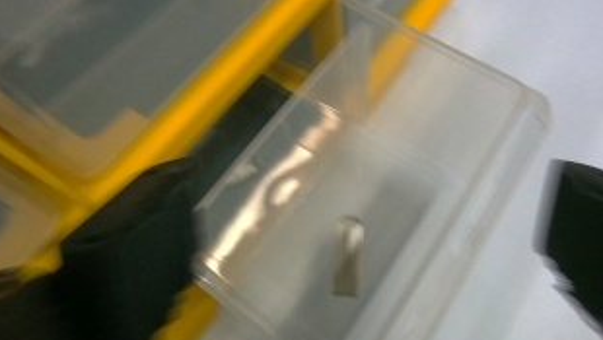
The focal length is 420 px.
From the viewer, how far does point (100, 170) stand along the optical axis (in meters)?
0.121

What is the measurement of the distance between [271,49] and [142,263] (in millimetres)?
96

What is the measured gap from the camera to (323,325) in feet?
0.693

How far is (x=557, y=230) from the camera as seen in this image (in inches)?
3.24

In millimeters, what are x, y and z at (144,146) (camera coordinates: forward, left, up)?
(125, 45, 7)

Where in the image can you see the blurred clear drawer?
[378,226]

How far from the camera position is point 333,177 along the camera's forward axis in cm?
24.5

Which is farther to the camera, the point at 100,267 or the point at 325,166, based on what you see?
the point at 325,166

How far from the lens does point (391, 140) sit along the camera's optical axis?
252mm

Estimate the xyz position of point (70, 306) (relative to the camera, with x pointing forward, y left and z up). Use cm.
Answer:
(6.5, 3.4, -2.0)

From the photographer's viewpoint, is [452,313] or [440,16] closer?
[452,313]

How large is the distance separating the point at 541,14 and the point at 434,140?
0.131 m

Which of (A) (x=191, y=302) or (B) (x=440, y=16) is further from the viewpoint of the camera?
(B) (x=440, y=16)

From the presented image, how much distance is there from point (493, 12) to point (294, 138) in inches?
8.05

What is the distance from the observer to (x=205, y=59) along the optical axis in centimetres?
13.2

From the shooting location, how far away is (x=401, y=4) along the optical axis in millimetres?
253

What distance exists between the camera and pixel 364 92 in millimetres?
208

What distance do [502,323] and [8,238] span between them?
204mm
